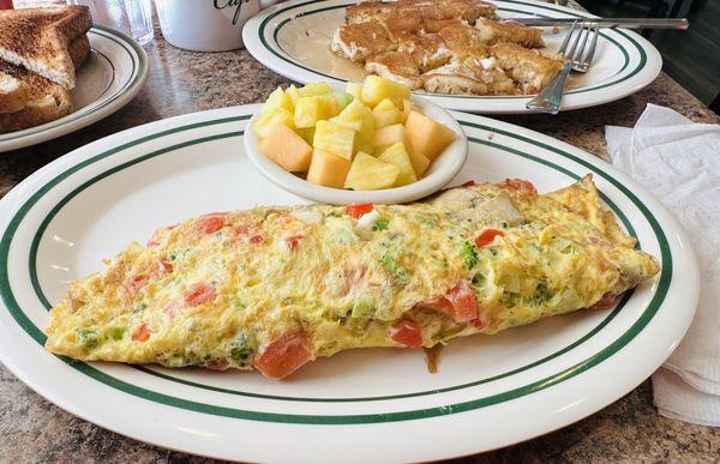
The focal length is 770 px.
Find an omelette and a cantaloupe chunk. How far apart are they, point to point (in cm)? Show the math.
Omelette: at (348, 281), depth ≈ 30.9 cm
Cantaloupe chunk: at (287, 149), depth ≈ 39.0 cm
Difference across the image ≈ 6.9 cm
Depth difference = 39.0 − 30.9 = 8.1 cm
Total distance = √(difference across the image² + depth difference²) = √(6.9² + 8.1²) = 10.6 cm
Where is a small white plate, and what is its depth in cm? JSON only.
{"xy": [376, 197], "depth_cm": 37.5}
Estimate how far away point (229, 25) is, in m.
0.580
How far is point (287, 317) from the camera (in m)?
0.301
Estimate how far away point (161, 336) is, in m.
0.296
